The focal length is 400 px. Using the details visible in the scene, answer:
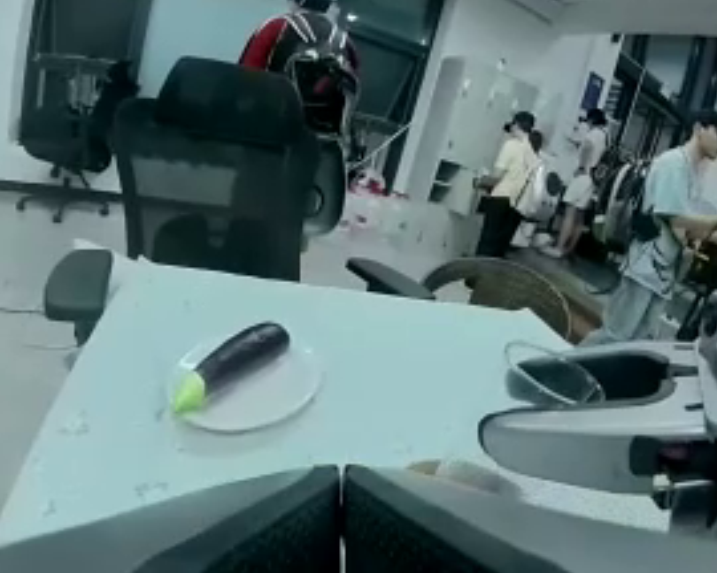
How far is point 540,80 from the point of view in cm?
359.7

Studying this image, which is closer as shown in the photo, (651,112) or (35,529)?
(35,529)

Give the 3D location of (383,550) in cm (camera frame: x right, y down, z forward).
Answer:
(0.6, 6.1, 8.4)

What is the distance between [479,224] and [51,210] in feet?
11.072

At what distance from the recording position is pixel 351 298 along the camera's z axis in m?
0.620

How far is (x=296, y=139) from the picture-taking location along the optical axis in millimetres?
930

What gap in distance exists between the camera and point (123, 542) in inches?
2.58

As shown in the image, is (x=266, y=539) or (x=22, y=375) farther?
(x=22, y=375)

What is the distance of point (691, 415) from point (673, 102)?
631.7 centimetres

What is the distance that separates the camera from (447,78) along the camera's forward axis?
10.419 feet

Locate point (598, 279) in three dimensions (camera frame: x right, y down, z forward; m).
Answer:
(2.319, -0.049, 3.587)

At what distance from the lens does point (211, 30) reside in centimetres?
282.2

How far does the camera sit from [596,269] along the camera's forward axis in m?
3.955

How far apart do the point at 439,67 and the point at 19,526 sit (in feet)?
12.622

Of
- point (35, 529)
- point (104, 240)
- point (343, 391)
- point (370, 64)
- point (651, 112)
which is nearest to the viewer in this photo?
point (35, 529)

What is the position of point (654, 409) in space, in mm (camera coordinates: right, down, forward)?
(124, 52, 145)

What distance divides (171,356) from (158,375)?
33mm

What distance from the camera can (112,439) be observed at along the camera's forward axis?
10.53 inches

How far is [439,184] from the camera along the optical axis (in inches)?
134.82

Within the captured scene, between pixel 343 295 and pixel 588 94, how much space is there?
15.192 ft

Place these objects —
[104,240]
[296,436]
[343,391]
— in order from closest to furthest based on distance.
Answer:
[296,436] < [343,391] < [104,240]

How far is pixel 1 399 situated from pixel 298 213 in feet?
3.772

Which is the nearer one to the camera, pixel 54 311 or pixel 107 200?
pixel 54 311
